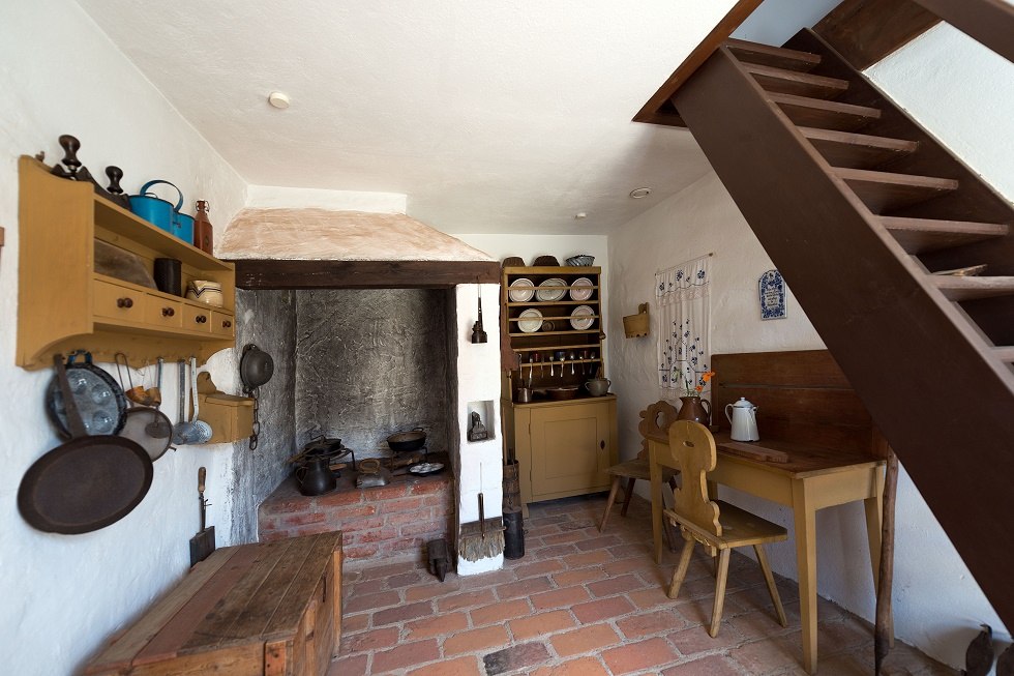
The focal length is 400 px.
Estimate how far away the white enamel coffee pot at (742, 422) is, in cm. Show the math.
Edges: (742, 397), (742, 442)
Real size ≈ 26.3 cm
Apparent size = 442 − 397 = 45 px
Depth = focal length × real size ÷ apparent size = 400 × 26.3 ÷ 45 = 233.8 cm
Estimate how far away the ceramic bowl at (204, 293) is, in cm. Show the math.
Edges: (186, 288), (223, 296)
Real size ≈ 17.3 cm
Apparent size = √((223 − 186)² + (296 − 288)²) = 38 px
Depth = focal length × real size ÷ apparent size = 400 × 17.3 ÷ 38 = 182.1 cm
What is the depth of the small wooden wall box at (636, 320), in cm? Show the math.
Edges: (639, 304), (639, 338)
Real size ≈ 31.2 cm
Apparent size = 338 − 304 = 34 px
Depth = focal length × real size ÷ apparent size = 400 × 31.2 ÷ 34 = 367.1 cm
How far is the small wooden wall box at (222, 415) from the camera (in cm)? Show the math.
Edges: (198, 417), (253, 417)
Real size ≈ 26.8 cm
Apparent size = 253 − 198 = 55 px
Depth = focal length × real size ÷ apparent size = 400 × 26.8 ÷ 55 = 194.9 cm
